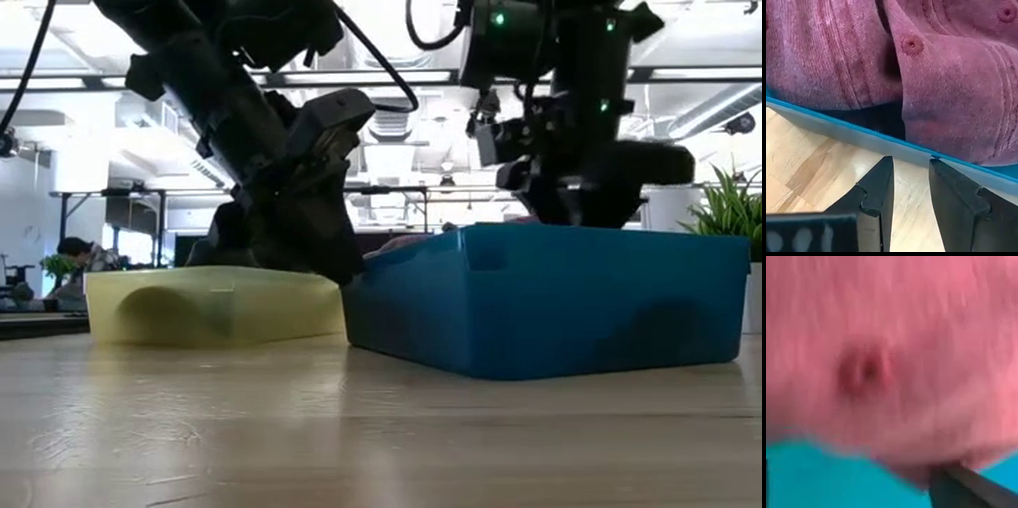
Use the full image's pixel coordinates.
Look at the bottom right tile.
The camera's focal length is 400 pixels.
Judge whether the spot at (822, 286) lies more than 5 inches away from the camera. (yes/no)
no
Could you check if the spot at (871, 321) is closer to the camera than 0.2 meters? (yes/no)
yes
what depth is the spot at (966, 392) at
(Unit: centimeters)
Roughly 10 centimeters.
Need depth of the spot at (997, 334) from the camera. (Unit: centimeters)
Its depth is about 10 centimeters.
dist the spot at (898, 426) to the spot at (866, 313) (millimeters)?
About 28 millimeters.
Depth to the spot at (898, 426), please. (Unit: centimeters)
Estimated at 10 centimeters.
